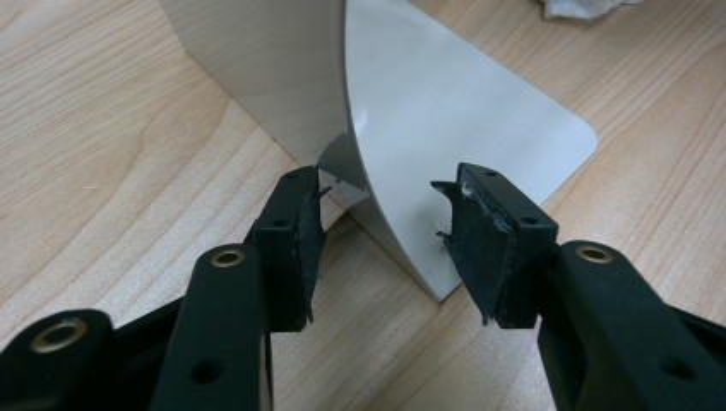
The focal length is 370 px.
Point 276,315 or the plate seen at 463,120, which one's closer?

Point 276,315

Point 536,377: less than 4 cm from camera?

No

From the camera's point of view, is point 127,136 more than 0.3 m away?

No

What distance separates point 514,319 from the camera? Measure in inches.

2.8 in

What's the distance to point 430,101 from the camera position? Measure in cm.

13.4 cm

